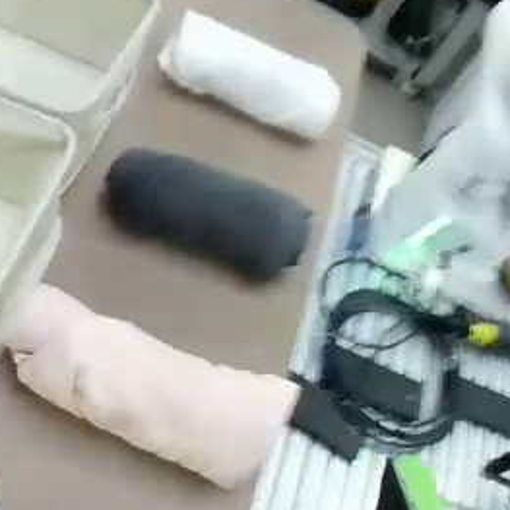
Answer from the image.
The longest side of the pink towel is approximately 23.3 cm.
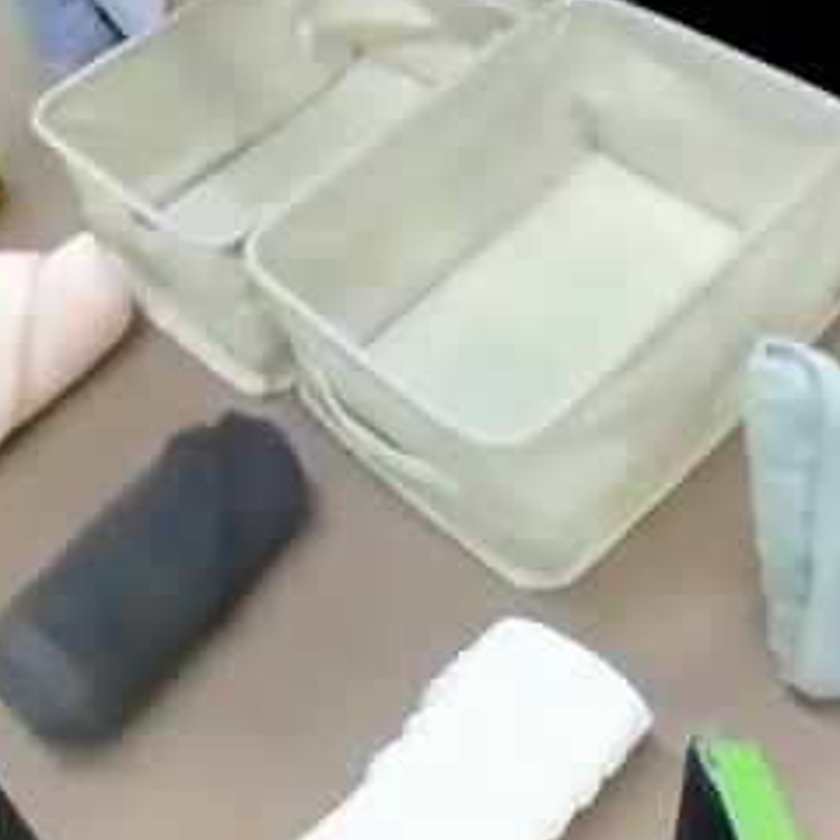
The longest side of the dark towel seen at [103, 631] is approximately 20.6 cm.
